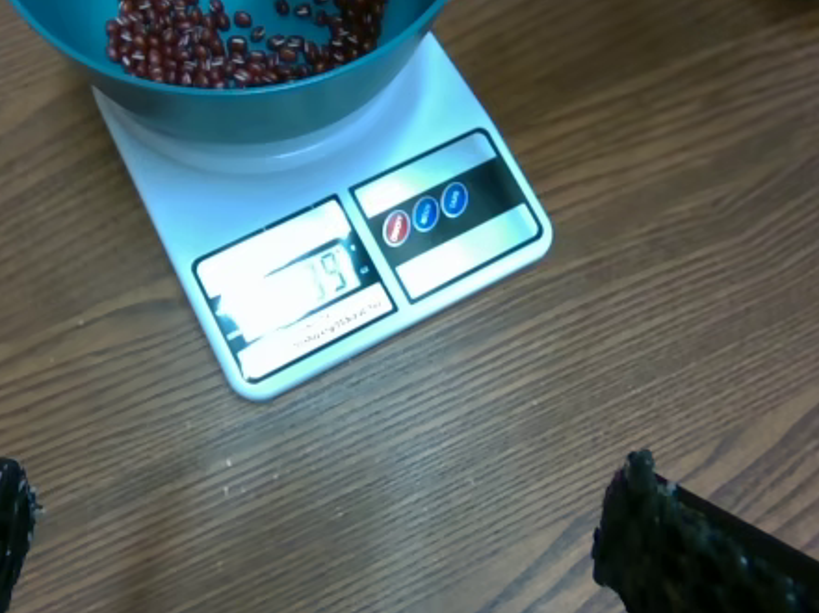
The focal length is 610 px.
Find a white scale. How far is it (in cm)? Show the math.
Pixel: (335, 231)
Endpoints: (168, 252), (476, 98)
Size in pixels = sqrt((476 - 168)^2 + (252 - 98)^2) = 344 px
Physical size: about 15.0 cm
Depth = focal length * physical size / size in pixels = 610 * 15.0 / 344 = 26.6 cm
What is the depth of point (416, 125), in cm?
26.4
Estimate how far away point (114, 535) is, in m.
0.233
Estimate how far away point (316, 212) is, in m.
0.252
